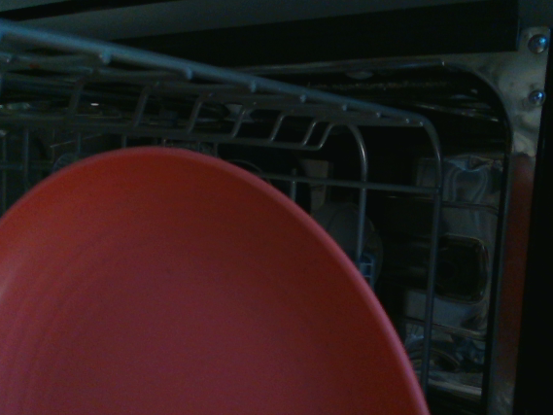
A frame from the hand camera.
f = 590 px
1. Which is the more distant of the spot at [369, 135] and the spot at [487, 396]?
The spot at [369, 135].
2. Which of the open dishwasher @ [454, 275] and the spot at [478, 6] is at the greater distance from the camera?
The open dishwasher @ [454, 275].
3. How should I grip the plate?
Pinch it by its rim.
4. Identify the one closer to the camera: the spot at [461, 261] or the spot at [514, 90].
The spot at [514, 90].
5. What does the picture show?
A dim close-up of a round red plate in front of a wire rack inside an open dishwasher.
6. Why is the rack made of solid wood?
It isn't; it's made of wire.
